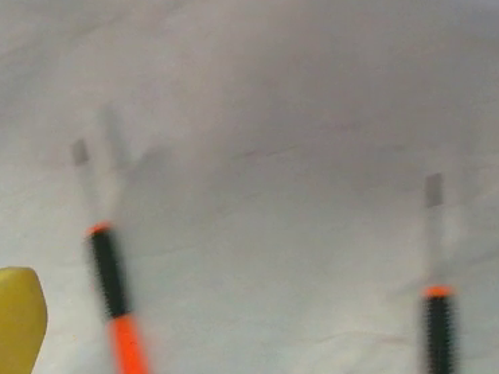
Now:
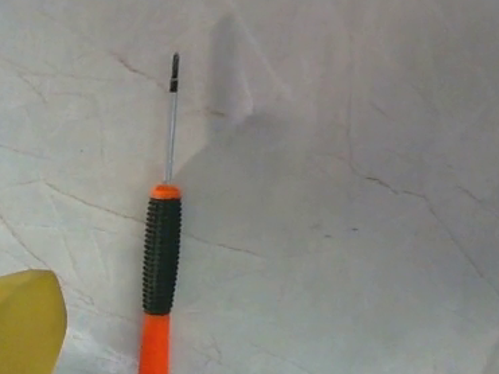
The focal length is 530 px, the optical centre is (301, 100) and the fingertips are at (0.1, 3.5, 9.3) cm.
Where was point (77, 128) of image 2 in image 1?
[36, 220]
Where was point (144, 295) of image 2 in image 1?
[107, 311]
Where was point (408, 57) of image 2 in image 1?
[236, 62]
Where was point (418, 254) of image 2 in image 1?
[313, 190]
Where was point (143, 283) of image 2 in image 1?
[104, 303]
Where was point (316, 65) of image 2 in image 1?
[175, 101]
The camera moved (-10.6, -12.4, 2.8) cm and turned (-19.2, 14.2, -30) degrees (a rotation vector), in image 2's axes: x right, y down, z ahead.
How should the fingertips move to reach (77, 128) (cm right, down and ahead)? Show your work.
In image 1: (36, 220)
Lens distortion: small
Corrected for the turn = (36, 220) rotated by (19.2, -14.2, 30) degrees = (-143, -168)
Parallax in y = -168 − 128 = -296 px
Pixels from centre = -168 − 100 = -268 px
Depth = (focal length × move down − pixels from centre × move ahead) / parallax = (530 × (-12.4) − (-268) × 2.8) / (-296) = (-6572 − (-750.4)) / (-296) = -5821.6 / (-296) = 19.7 cm
Right of the camera = (x − centre x) × depth / focal length = (77 − 301) × 19.7 / 530 = -8.3 cm
Down from the camera = (y − centre y) × depth / focal length = (128 − 100) × 19.7 / 530 = 1.0 cm
Offset = (right, down, depth) − fingertips = (-8.3, 1.0, 19.7) − (0.1, 3.5, 9.3) = (-8.4, -2.5, 10.4) cm
Between the fingers? no
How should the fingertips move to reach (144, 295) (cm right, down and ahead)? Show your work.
In image 1: (107, 311)
Lens distortion: small
Corrected for the turn = (107, 311) rotated by (19.2, -14.2, 30) degrees = (-88, -25)
Parallax in y = -25 − 295 = -320 px
Pixels from centre = -25 − 100 = -125 px
Depth = (focal length × move down − pixels from centre × move ahead) / parallax = (530 × (-12.4) − (-125) × 2.8) / (-320) = (-6572 − (-350)) / (-320) = -6222 / (-320) = 19.4 cm
Right of the camera = (x − centre x) × depth / focal length = (144 − 301) × 19.4 / 530 = -5.7 cm
Down from the camera = (y − centre y) × depth / focal length = (295 − 100) × 19.4 / 530 = 7.1 cm
Offset = (right, down, depth) − fingertips = (-5.7, 7.1, 19.4) − (0.1, 3.5, 9.3) = (-5.8, 3.6, 10.1) cm
Between the fingers? no
